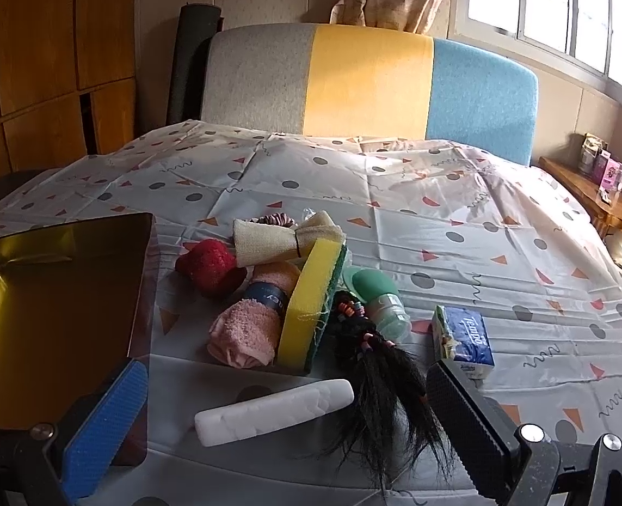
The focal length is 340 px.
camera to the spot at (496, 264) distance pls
43.8 cm

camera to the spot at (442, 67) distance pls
87.0 cm

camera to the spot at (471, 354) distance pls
26.8 cm

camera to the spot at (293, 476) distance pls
18.9 cm

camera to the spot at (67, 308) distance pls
29.1 cm

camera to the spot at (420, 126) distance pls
94.3 cm

